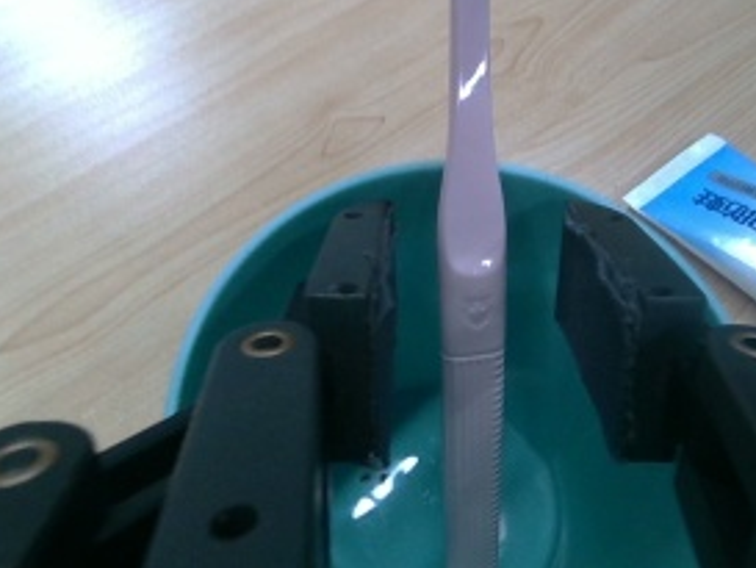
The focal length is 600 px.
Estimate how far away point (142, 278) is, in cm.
20.3
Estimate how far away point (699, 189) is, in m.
0.223
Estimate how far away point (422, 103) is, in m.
0.253
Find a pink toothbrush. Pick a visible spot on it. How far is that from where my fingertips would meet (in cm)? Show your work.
Where the fingertips would meet: at (494, 271), depth ≈ 11.2 cm
Pink toothbrush: at (472, 247), depth ≈ 9.2 cm
Forward = object depth − fingertip depth = 9.2 − 11.2 = -2.0 cm
Right of the fingertips ≈ -0.5 cm
Down from the fingertips ≈ -0.4 cm
Total distance = √(forward² + right² + down²) = √((-2.0)² + (-0.5)² + (-0.4)²) = 2.1 cm
